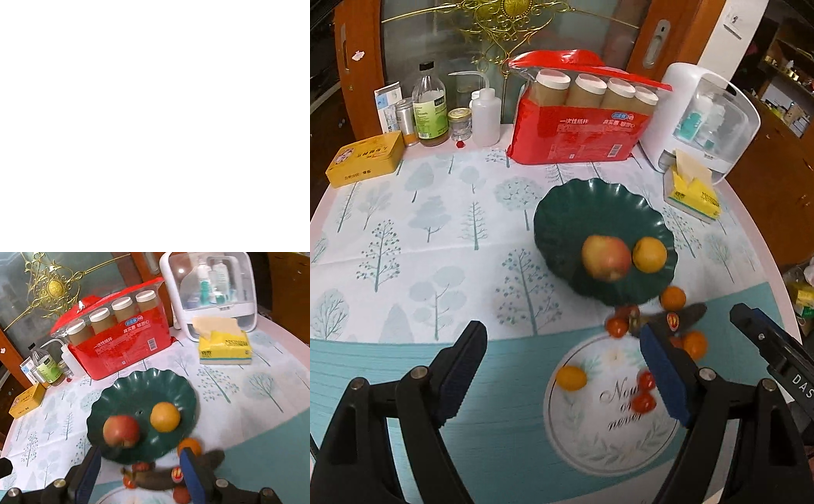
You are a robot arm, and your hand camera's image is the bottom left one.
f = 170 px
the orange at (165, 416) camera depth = 276mm
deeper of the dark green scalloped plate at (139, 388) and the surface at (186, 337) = the surface at (186, 337)
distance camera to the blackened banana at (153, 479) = 206mm
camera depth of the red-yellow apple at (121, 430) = 265mm
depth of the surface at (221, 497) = 60mm
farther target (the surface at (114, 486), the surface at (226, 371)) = the surface at (226, 371)
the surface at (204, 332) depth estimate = 393mm
